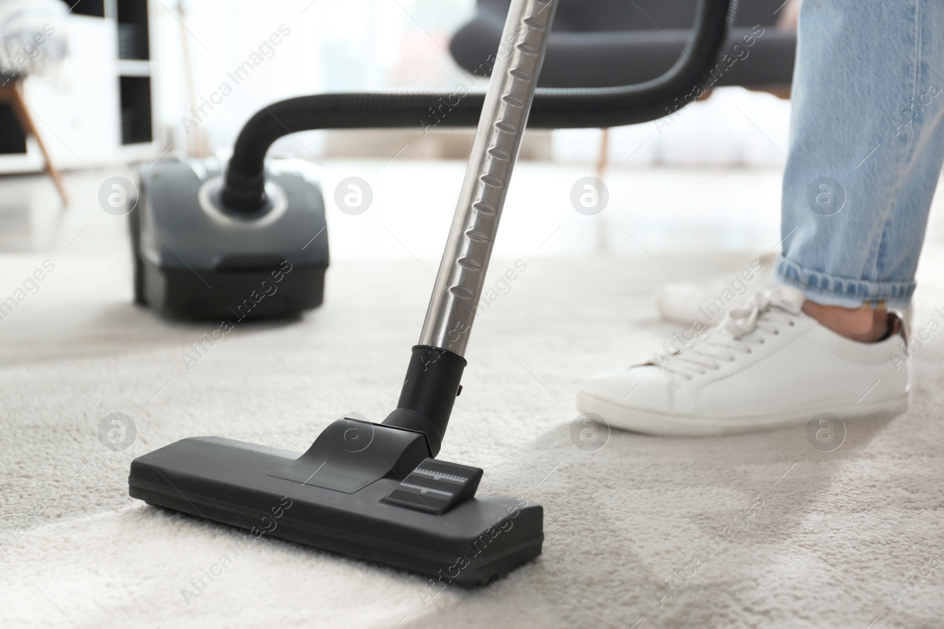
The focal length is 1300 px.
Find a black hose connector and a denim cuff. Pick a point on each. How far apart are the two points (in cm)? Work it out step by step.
Black hose connector: at (429, 393), depth: about 89.3 cm
Denim cuff: at (841, 287), depth: about 110.4 cm
Difference across the image: about 35.2 cm
Depth difference = 110.4 - 89.3 = 21.1 cm
Total distance = sqrt(difference across the image^2 + depth difference^2) = sqrt(35.2^2 + 21.1^2) = 41.0 cm
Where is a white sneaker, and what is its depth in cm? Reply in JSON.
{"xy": [755, 377], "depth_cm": 110.1}
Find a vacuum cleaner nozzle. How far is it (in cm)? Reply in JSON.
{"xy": [349, 500], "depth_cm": 83.4}
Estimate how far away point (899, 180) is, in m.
1.078
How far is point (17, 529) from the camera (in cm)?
88.0
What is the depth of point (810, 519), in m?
0.916
